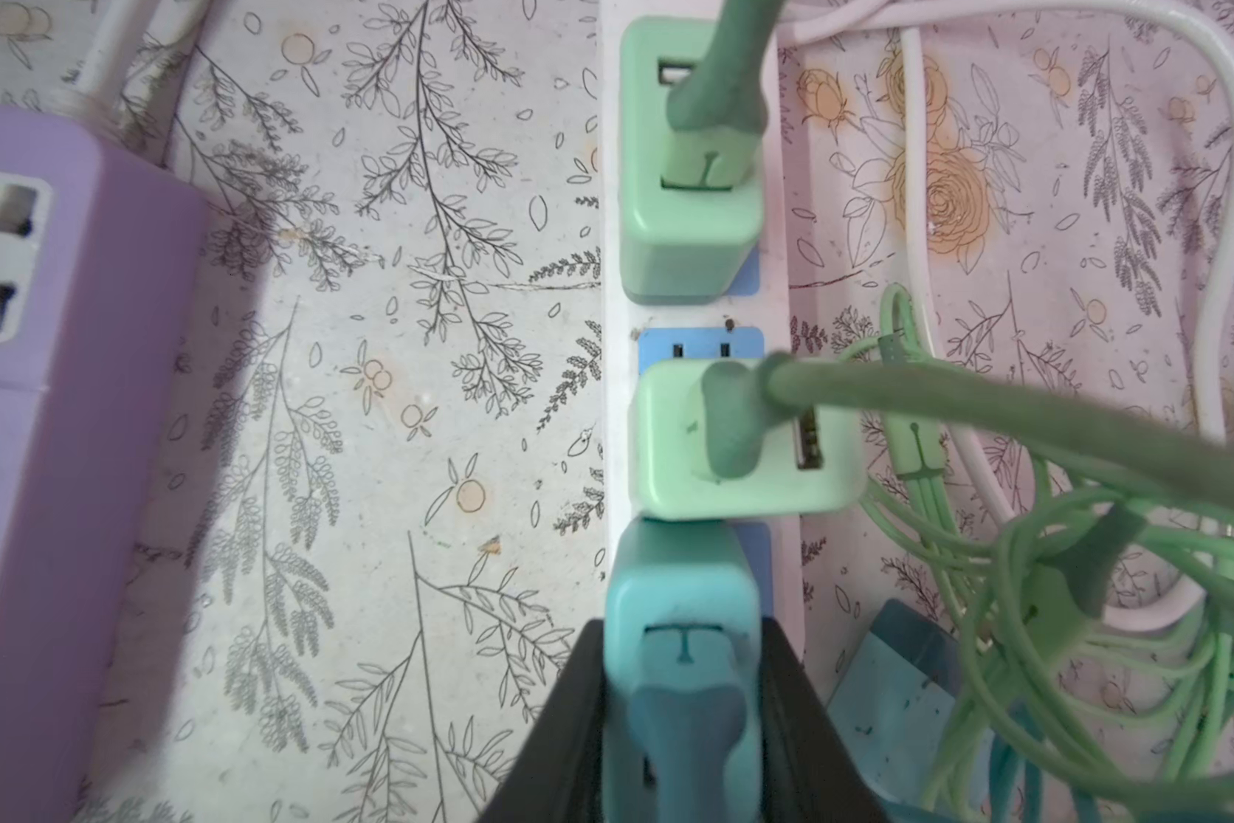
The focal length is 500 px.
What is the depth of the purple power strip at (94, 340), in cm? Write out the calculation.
True span ≈ 13.2 cm
Opposite edges: (94, 136), (94, 719)
Span in pixels = 719 - 136 = 583 px
Depth = focal length · true span / span in pixels = 500 · 13.2 / 583 = 11.3 cm
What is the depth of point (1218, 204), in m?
0.212
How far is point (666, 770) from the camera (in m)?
0.063
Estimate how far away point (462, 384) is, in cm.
14.9
